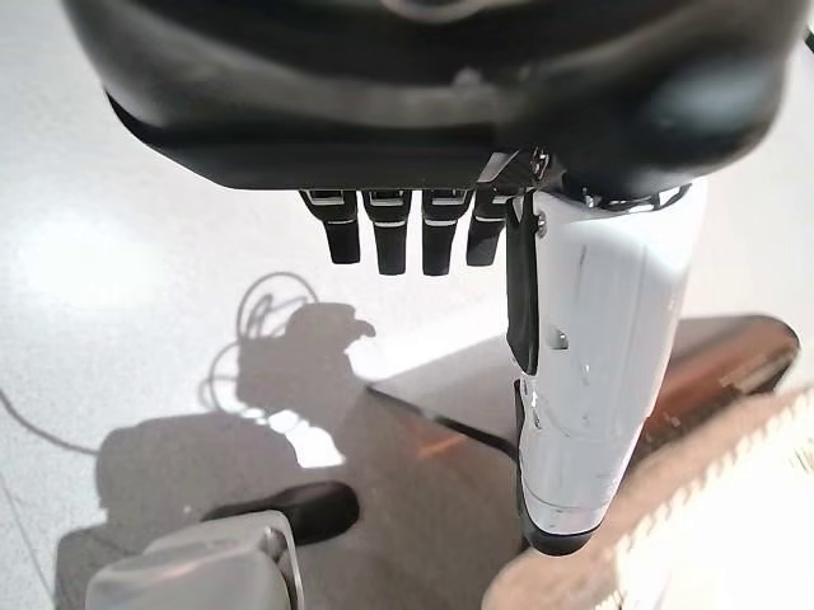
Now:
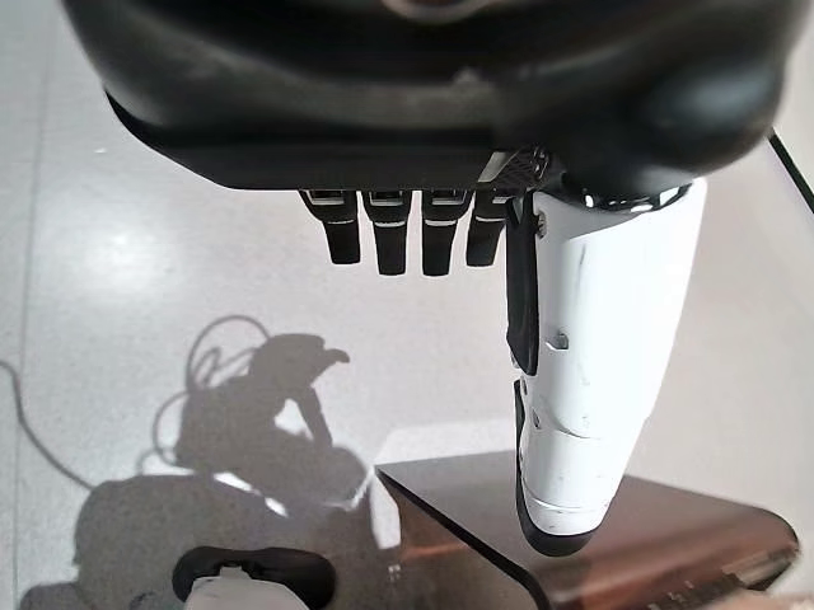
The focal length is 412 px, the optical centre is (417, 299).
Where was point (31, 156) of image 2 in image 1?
out of view
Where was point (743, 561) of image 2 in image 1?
[739, 370]
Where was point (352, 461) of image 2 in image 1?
[350, 387]
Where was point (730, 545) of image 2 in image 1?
[725, 358]
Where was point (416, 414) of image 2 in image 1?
[402, 326]
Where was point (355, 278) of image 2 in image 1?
[298, 207]
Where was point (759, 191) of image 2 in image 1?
out of view
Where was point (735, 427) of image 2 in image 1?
[728, 251]
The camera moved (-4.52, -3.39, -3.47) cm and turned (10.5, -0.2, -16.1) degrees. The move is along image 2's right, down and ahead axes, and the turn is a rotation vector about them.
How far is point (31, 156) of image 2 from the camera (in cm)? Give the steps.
Match in image 1: out of view, so can't triangulate
Depth ≈ 58.3 cm
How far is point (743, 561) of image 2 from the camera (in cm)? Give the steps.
Match in image 1: (739, 370)
Lens distortion: small
Without the rotation = (739, 370) rotated by (-10.5, 0.2, 16.1) degrees = (719, 546)
Parallax in x = 719 - 743 = -24 px
Pixels from centre = 719 - 417 = 302 px
Depth = (focal length * move right - pixels from centre * move ahead) / parallax = (412 * (-4.52) - 302 * (-3.47)) / (-24) = (-1862.24 - (-1047.94)) / (-24) = -814.3 / (-24) = 33.9 cm
